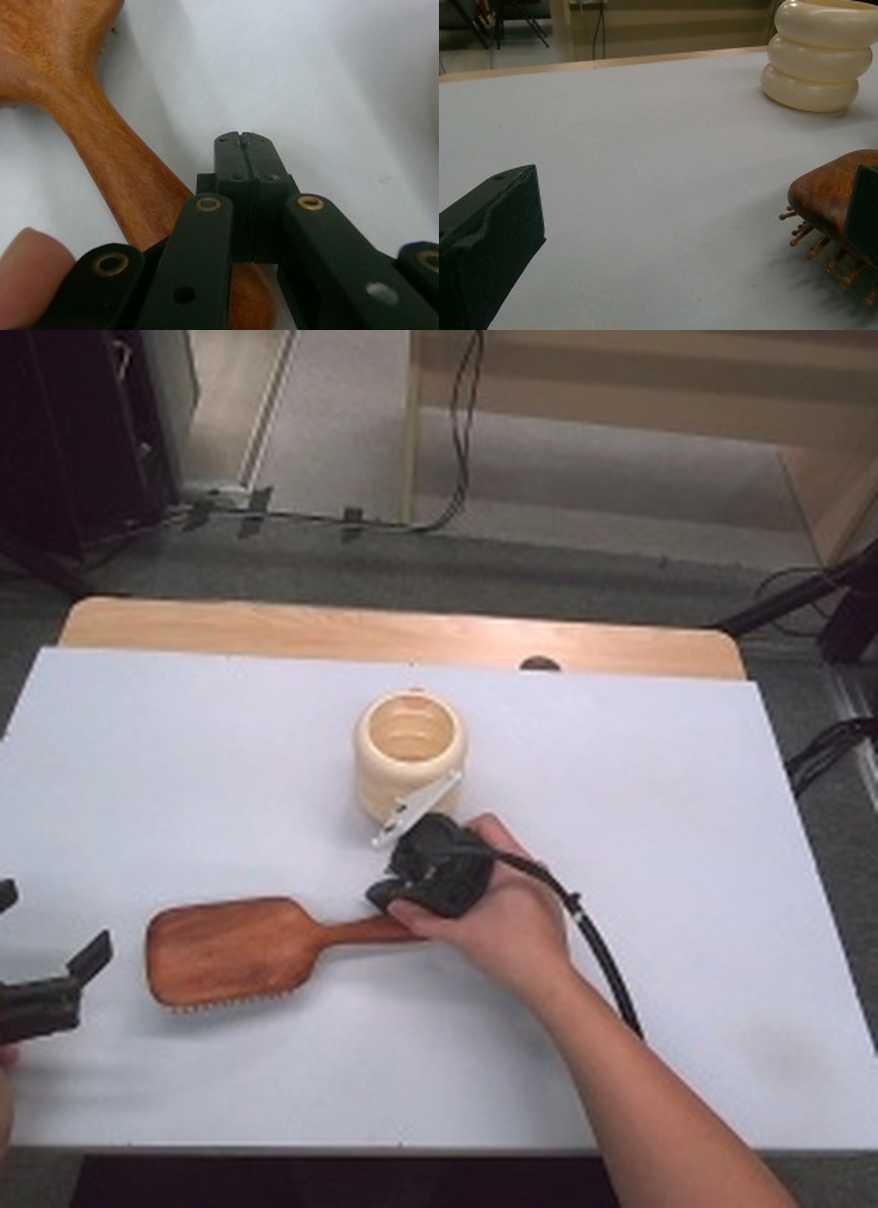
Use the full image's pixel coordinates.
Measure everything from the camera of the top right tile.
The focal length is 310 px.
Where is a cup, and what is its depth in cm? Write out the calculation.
Position in the image: (824, 57)
Endpoints: (770, 41), (868, 64)
Size in pixels = √((868 − 770)² + (64 − 41)²) = 101 px
Physical size ≈ 9.7 cm
Depth = focal length × physical size ÷ size in pixels = 310 × 9.7 ÷ 101 = 29.8 cm
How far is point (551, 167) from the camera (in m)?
0.229
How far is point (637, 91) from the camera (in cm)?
35.6
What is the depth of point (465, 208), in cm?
6.3
